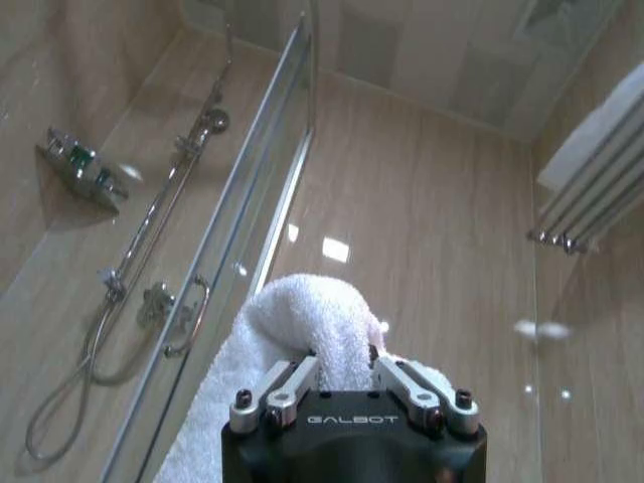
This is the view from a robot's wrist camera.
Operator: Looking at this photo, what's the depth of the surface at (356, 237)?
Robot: 1390 mm
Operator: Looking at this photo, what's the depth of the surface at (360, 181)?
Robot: 1501 mm
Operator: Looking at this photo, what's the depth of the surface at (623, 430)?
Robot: 858 mm
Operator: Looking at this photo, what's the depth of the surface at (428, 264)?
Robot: 1370 mm
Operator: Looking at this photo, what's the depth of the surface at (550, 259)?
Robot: 1313 mm
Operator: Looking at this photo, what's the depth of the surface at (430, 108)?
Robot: 1705 mm
